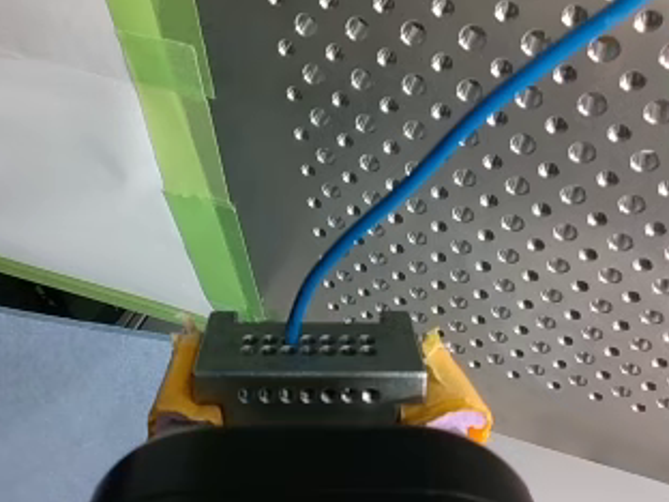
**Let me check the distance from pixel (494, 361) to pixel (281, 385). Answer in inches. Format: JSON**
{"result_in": 10.7}

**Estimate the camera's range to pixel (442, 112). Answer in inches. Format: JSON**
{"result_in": 10.0}

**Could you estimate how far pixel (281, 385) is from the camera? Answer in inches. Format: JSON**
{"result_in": 4.1}

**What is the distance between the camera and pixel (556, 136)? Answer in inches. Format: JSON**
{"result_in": 9.5}

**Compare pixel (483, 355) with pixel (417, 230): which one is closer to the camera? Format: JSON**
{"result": "pixel (417, 230)"}

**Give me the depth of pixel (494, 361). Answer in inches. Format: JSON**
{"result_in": 14.0}

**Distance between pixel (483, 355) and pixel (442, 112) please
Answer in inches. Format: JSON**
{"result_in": 6.0}

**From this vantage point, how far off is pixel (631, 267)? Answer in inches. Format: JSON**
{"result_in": 10.7}

